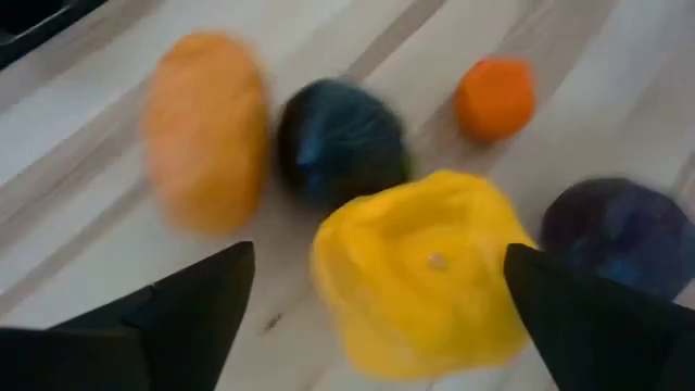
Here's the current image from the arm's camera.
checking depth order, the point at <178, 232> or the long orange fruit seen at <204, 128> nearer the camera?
For the point at <178, 232> versus the long orange fruit seen at <204, 128>, closer to the camera is the long orange fruit seen at <204, 128>.

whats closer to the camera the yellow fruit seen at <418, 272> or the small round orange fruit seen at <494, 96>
Checking the yellow fruit seen at <418, 272> against the small round orange fruit seen at <494, 96>, the one with less depth is the yellow fruit.

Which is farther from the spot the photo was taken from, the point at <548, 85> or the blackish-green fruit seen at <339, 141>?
Measured from the camera, the farther of the point at <548, 85> and the blackish-green fruit seen at <339, 141> is the point at <548, 85>.

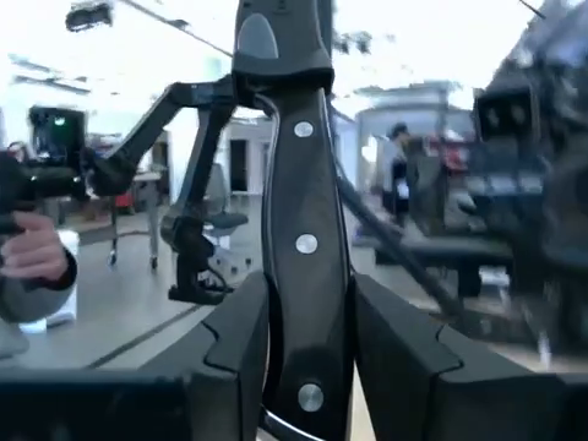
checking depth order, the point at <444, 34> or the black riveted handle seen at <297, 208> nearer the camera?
For the point at <444, 34> versus the black riveted handle seen at <297, 208>, closer to the camera is the black riveted handle seen at <297, 208>.

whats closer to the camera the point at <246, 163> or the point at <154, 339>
Checking the point at <246, 163> against the point at <154, 339>, the one with less depth is the point at <154, 339>.

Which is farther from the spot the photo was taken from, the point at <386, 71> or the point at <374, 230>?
Measured from the camera, the farther of the point at <386, 71> and the point at <374, 230> is the point at <386, 71>.

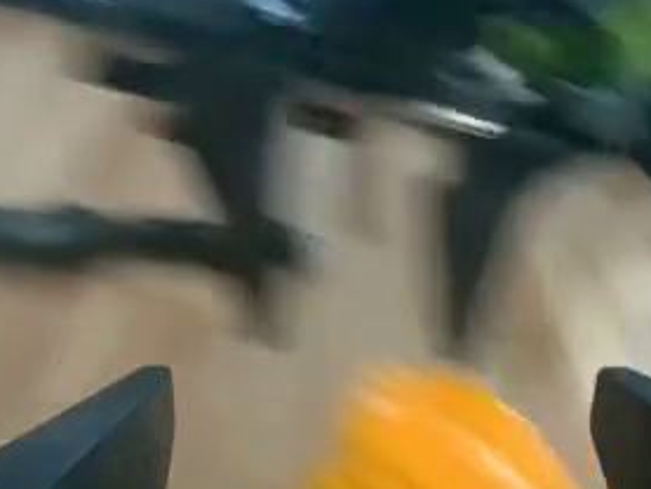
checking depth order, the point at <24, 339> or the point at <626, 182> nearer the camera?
For the point at <24, 339> versus the point at <626, 182>, closer to the camera is the point at <24, 339>.

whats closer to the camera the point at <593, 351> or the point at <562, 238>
Checking the point at <593, 351> against the point at <562, 238>, the one with less depth is the point at <593, 351>.

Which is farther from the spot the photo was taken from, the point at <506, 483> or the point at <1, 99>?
Measured from the camera, the farther of the point at <506, 483> and the point at <1, 99> is the point at <1, 99>.

